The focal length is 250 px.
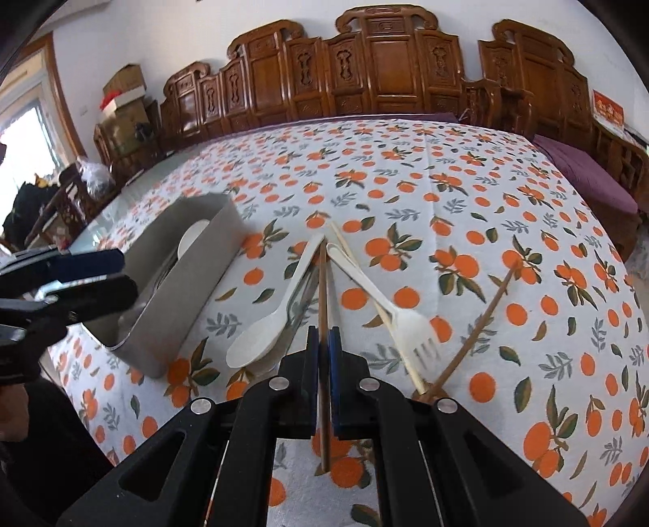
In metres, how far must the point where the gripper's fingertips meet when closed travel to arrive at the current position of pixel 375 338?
0.057

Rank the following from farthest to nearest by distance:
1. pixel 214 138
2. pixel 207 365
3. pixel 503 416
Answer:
pixel 214 138 → pixel 207 365 → pixel 503 416

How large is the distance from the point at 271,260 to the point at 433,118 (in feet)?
3.500

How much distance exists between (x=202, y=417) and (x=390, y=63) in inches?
55.11

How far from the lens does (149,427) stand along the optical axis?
0.464ft

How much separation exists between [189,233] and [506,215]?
0.388 m

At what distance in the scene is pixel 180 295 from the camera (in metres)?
0.194

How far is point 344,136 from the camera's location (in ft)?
1.615

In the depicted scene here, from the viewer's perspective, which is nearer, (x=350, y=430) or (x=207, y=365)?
(x=350, y=430)

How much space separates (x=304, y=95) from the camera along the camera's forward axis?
1.110 m

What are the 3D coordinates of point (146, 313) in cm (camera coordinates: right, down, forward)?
(-13.7, 3.1, 15.7)

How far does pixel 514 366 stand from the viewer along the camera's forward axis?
13.0 centimetres

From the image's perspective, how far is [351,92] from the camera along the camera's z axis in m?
1.031

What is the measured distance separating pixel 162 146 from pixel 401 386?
2.283 m

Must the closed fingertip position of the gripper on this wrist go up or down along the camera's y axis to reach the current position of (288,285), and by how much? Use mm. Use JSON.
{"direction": "up", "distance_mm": 26}

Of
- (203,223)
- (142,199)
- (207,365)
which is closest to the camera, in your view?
(207,365)

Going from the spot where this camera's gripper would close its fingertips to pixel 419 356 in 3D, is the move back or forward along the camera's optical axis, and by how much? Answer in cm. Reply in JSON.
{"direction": "forward", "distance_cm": 2.2}

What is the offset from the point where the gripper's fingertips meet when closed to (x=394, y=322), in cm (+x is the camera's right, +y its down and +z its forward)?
(5.0, -0.2, 4.1)

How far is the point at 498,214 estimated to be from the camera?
238 mm

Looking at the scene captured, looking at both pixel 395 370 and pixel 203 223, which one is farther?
pixel 203 223

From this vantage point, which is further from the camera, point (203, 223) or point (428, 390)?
point (203, 223)

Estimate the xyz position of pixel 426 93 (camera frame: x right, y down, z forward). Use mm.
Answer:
(502, -872, 902)

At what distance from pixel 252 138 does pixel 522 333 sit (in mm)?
776

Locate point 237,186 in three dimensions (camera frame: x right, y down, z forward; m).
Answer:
(-0.151, -0.154, 0.404)

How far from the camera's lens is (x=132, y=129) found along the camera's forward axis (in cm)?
127.8

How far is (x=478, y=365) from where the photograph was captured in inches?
5.50

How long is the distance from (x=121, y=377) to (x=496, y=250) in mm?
401
